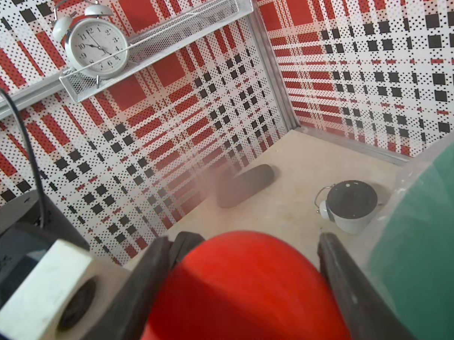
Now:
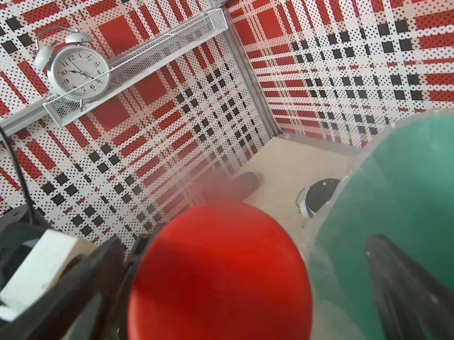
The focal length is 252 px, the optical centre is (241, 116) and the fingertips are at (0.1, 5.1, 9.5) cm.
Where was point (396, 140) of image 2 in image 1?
out of view
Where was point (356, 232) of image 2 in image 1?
[412, 255]
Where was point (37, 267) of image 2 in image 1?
[40, 292]
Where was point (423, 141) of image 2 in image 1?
out of view
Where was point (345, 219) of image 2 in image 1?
[403, 239]
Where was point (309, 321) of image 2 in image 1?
out of view
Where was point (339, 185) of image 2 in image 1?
[393, 198]
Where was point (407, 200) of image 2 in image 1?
out of view
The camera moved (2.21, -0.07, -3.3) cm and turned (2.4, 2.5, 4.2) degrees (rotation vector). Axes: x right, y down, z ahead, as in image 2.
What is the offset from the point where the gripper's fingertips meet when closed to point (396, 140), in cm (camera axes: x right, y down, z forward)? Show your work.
In image 1: out of view, so can't triangulate
Depth by eye ≈ 24.5 cm
Right of the camera ≈ 15.0 cm
Down from the camera ≈ 2.2 cm
Offset = (right, down, depth) − fingertips = (15.0, 2.2, 24.5) − (0.1, 5.1, 9.5) = (14.9, -2.9, 15.0) cm
Would closing now pinch that exact spot? no
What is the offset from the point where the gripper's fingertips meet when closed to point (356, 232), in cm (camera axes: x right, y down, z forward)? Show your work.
In image 1: (412, 255)
Lens distortion: small
Without the rotation = (412, 255) rotated by (-2.4, -2.5, -4.2) degrees = (410, 252)
Disparity in x = 410 − 356 = 54 px
Pixels from centre = 410 − 241 = 169 px
Depth = (focal length × move right − pixels from centre × move ahead) / disparity = (252 × 2.21 − 169 × (-3.3)) / 54 = (556.92 − (-557.7)) / 54 = 1114.62 / 54 = 20.6 cm
Right of the camera ≈ 9.5 cm
Down from the camera ≈ 8.9 cm
Offset = (right, down, depth) − fingertips = (9.5, 8.9, 20.6) − (0.1, 5.1, 9.5) = (9.4, 3.8, 11.1) cm
Would closing now pinch that exact spot? no
